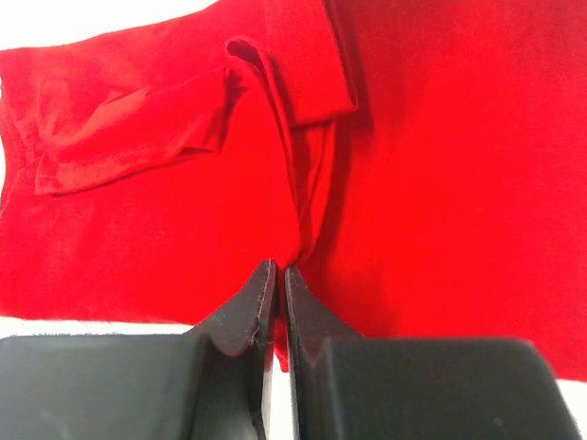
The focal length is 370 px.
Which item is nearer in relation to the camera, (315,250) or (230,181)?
(315,250)

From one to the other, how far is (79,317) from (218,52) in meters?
0.197

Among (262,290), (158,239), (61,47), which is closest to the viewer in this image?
(262,290)

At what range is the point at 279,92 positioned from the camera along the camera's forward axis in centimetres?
15.2

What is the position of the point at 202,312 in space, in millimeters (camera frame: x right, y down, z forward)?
(-51, 52, 206)

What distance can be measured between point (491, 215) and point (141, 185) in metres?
0.185

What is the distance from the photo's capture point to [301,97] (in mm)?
151

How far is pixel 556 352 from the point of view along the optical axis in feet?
0.464

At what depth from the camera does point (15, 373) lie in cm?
3.0

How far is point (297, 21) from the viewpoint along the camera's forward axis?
14.5 cm

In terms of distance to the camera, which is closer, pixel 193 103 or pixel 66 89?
pixel 193 103

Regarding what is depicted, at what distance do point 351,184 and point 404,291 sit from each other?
0.051m

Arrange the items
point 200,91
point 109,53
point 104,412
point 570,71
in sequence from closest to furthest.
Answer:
point 104,412 → point 570,71 → point 200,91 → point 109,53

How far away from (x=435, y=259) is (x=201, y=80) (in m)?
0.141

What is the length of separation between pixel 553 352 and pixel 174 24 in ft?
0.853

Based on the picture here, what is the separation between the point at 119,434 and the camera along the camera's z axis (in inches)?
1.08

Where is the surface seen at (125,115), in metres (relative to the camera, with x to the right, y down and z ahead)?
(-0.096, -0.060, 0.210)

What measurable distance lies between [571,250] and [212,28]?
21.1 cm

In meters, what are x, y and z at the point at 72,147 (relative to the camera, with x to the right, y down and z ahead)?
(-0.142, -0.047, 0.235)

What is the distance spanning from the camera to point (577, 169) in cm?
14.5

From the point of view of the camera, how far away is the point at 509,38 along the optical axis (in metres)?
0.154

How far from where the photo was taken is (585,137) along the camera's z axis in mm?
145
